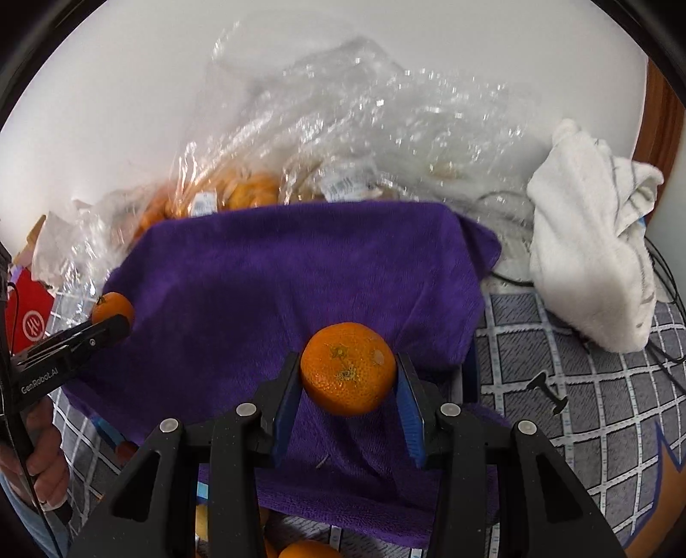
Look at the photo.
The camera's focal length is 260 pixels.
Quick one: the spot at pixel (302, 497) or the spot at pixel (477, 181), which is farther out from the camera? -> The spot at pixel (477, 181) sits farther back.
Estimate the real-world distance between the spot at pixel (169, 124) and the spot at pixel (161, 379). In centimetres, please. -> It comes to 36.0 centimetres.
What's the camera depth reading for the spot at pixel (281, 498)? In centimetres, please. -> 8.3 centimetres or so.
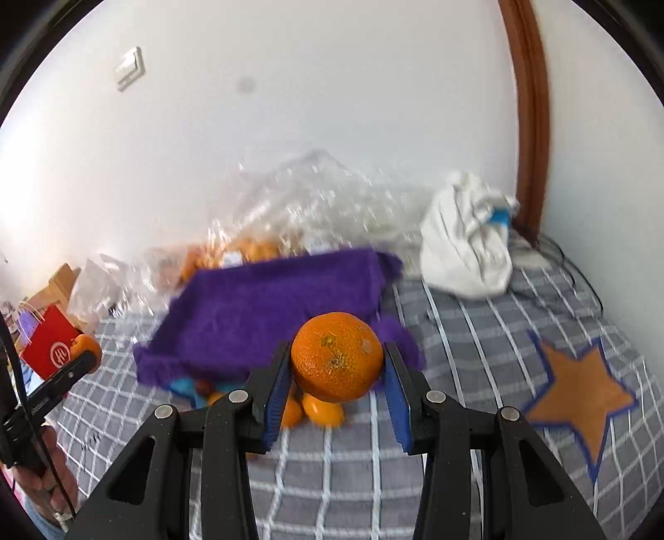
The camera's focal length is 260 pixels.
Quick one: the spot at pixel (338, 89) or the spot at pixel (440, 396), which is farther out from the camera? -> The spot at pixel (338, 89) sits farther back.
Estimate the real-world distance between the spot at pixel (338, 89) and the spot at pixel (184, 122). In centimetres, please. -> It comes to 31.6 centimetres.
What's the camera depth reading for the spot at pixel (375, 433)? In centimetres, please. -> 20.3 centimetres or so.
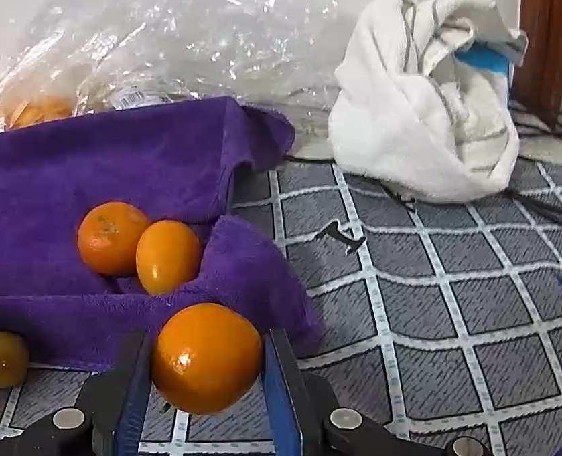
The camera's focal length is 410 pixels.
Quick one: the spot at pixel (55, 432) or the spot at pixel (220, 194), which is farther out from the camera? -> The spot at pixel (220, 194) sits farther back.
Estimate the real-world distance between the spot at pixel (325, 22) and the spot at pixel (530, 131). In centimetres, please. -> It comes to 22.5 centimetres.
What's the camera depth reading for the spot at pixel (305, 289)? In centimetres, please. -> 18.7 centimetres or so.
